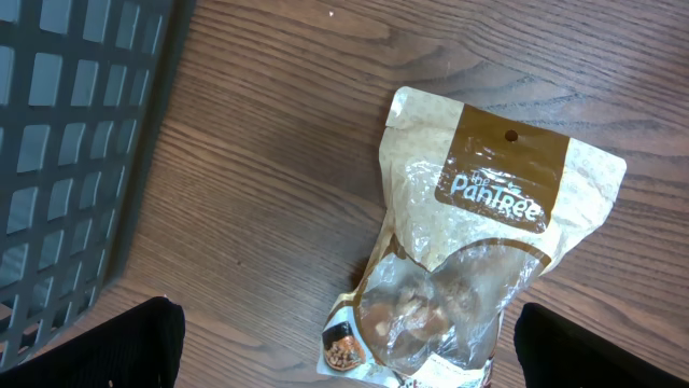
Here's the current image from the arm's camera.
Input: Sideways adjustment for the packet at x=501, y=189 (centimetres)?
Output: Looks like 9 centimetres right.
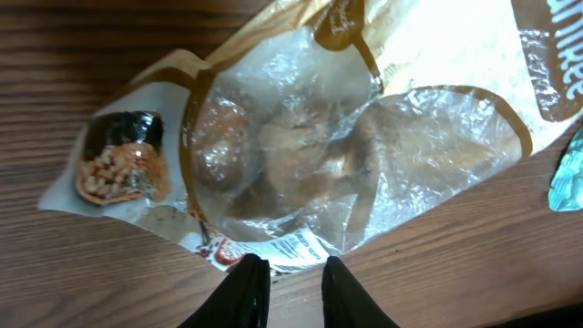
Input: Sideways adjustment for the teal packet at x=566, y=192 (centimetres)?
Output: Looks like 19 centimetres right.
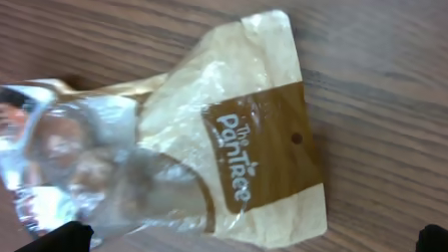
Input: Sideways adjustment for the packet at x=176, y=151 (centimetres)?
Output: Looks like 5 centimetres left.
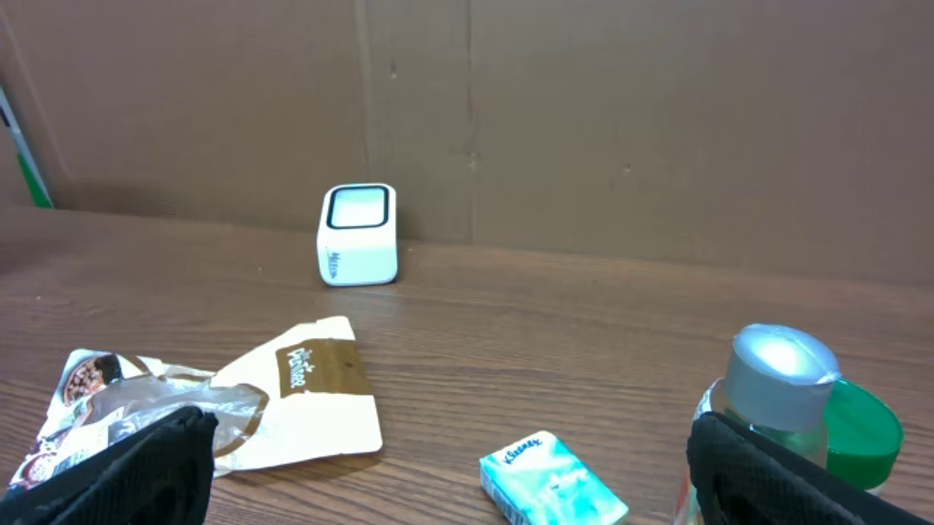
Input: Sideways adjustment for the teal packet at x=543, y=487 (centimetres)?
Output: Looks like 4 centimetres right.
